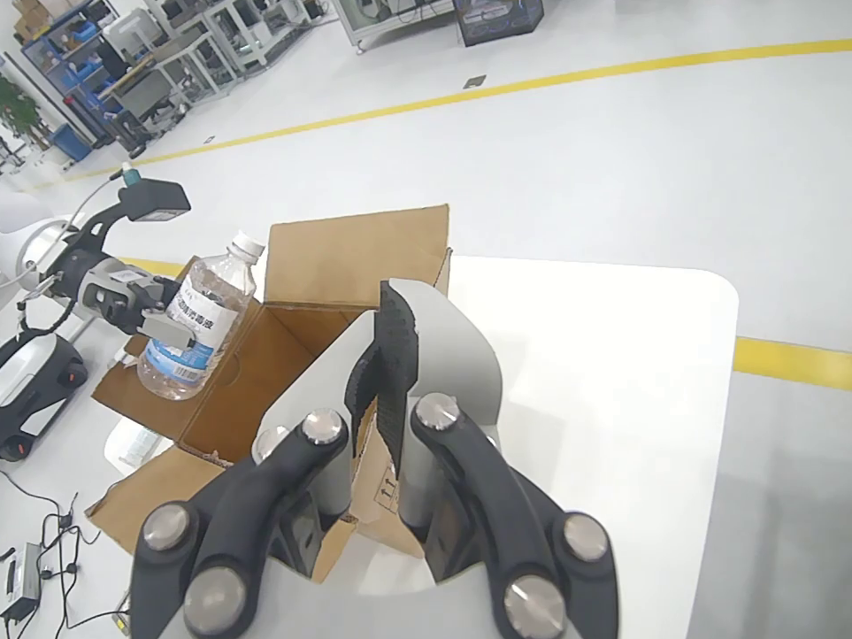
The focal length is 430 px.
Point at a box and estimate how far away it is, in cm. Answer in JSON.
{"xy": [327, 270], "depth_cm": 56.7}
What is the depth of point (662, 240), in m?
1.340
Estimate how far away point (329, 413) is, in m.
0.088
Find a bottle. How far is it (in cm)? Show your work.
Position in the image: (213, 296)
Endpoints: (159, 395), (247, 236)
Size in the image = sqrt((247 - 159)**2 + (395 - 236)**2) = 182 px
Real size ~ 17.9 cm
Depth = focal length * real size / size in the image = 430 * 17.9 / 182 = 42.3 cm
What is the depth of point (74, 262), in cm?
40.3
